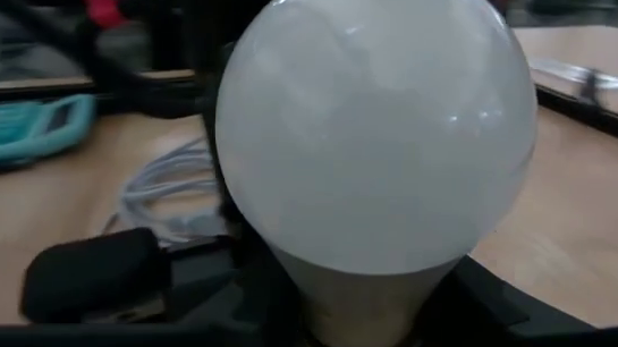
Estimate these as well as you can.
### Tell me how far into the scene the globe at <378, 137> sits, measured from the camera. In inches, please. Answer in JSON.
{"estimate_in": 2.2}

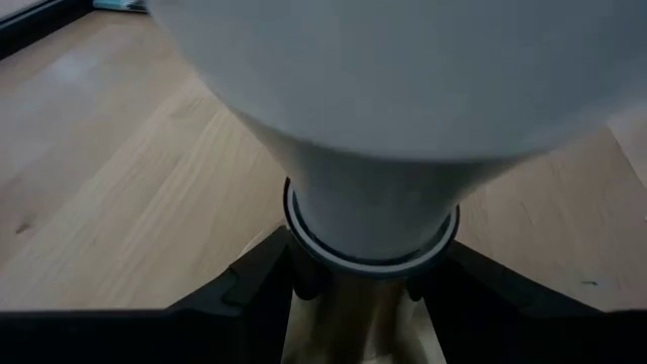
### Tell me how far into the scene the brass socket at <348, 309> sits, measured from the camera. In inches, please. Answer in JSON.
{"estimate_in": 3.9}

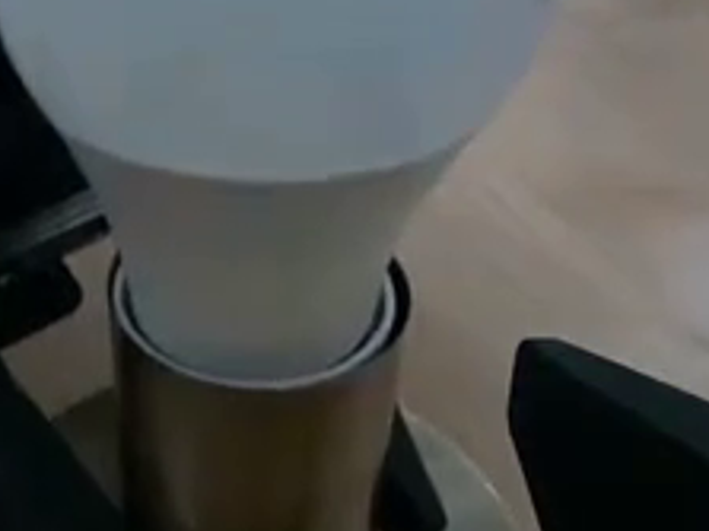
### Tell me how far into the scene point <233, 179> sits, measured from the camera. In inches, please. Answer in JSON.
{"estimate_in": 3.8}

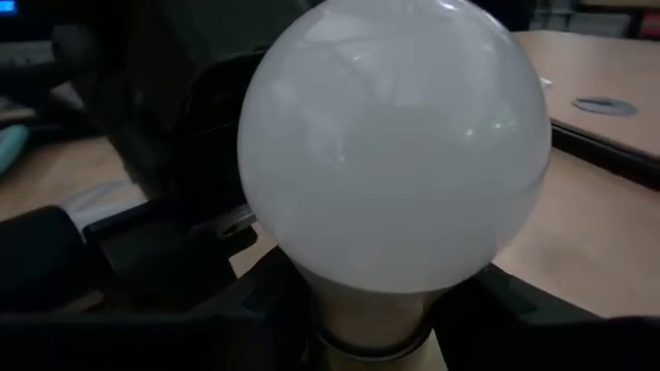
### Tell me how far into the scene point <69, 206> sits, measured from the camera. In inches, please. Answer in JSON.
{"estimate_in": 10.9}

